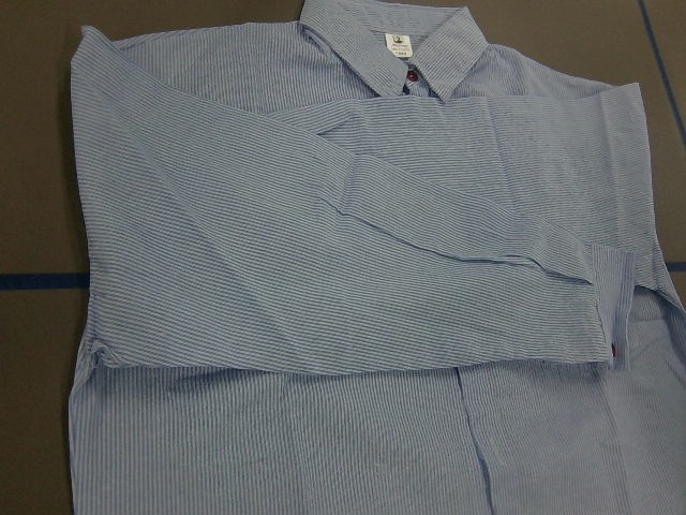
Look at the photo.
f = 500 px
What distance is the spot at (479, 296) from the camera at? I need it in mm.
I'd estimate 409 millimeters.
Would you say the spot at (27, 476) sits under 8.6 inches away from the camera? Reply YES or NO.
NO
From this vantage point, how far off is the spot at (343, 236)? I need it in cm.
About 38.4 centimeters from the camera.
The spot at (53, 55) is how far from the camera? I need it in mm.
It's 349 millimeters away.
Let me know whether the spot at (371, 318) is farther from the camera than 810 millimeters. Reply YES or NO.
NO
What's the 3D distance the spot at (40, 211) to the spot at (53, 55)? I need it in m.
It's about 0.119 meters.
